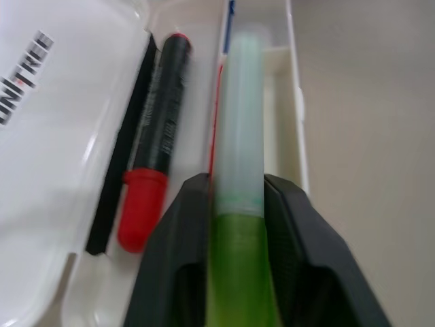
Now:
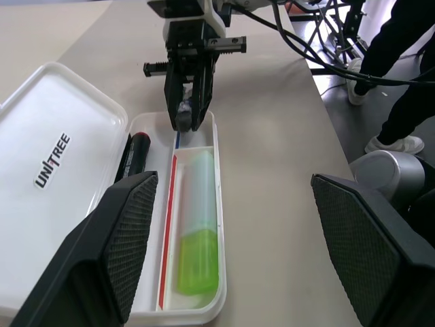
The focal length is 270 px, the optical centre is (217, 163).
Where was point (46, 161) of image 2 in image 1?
[10, 79]
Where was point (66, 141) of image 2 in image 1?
[46, 46]
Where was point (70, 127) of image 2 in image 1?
[52, 22]
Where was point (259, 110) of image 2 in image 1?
out of view
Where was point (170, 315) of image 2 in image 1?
out of view
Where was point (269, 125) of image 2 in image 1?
[389, 4]
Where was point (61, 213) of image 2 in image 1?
[40, 165]
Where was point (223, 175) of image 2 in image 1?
[305, 96]
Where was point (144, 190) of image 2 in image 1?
on the gripper
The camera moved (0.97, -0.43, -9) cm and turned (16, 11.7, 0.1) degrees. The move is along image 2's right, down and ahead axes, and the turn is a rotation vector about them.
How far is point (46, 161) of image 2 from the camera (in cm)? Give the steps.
Match in image 1: (10, 79)
Lens distortion: small
Without the rotation = (10, 79) rotated by (-16, -11.7, -0.1) degrees = (-80, 149)
Shift in x = -80 - 46 = -126 px
Pixels from centre = -80 - 217 = -297 px
Depth = (focal length * move right - pixels from centre * move ahead) / shift = (270 * 0.97 - (-297) * (-9)) / (-126) = (261.9 - 2673) / (-126) = -2411.1 / (-126) = 19.1 cm
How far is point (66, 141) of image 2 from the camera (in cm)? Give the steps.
Match in image 1: (46, 46)
Lens distortion: small
Without the rotation = (46, 46) rotated by (-16, -11.7, -0.1) degrees = (-24, 117)
Shift in x = -24 - 66 = -90 px
Pixels from centre = -24 - 217 = -241 px
Depth = (focal length * move right - pixels from centre * move ahead) / shift = (270 * 0.97 - (-241) * (-9)) / (-90) = (261.9 - 2169) / (-90) = -1907.1 / (-90) = 21.2 cm
